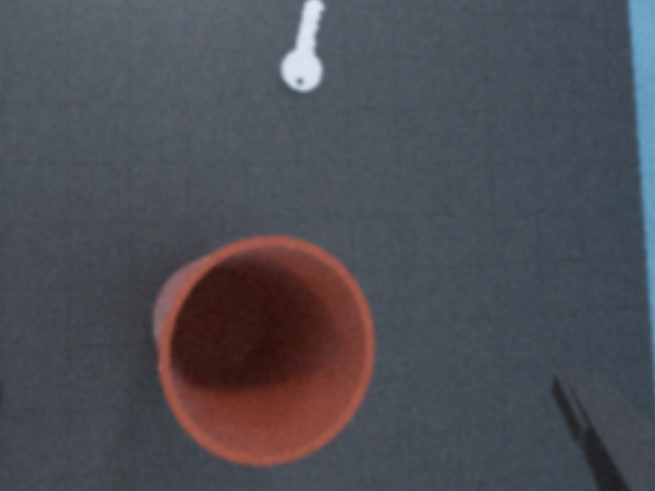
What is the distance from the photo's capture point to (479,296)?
0.389 m

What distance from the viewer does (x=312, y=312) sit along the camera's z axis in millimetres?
301

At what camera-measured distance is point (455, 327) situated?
385 mm

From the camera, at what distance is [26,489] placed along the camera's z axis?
318 millimetres

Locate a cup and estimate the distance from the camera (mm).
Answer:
(263,348), 338 mm

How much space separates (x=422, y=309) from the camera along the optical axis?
378mm

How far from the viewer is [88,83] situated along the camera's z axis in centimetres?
32.1

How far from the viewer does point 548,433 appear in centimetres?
40.4

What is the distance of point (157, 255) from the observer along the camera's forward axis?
33.3 cm

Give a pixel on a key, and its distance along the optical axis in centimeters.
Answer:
(304, 52), 35.1 centimeters
